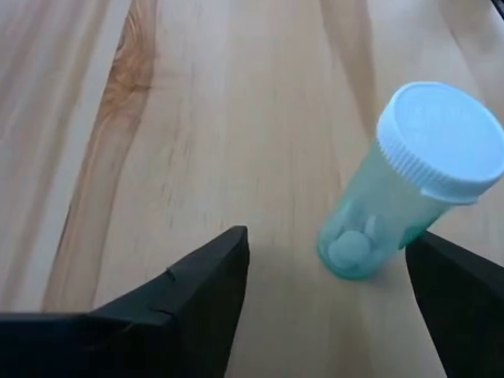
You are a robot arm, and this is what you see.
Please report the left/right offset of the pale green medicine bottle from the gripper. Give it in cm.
right by 1.6
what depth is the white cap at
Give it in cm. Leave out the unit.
7.4
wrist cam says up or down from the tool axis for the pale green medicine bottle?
up
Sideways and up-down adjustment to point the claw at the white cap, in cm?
right by 1.9, up by 3.9
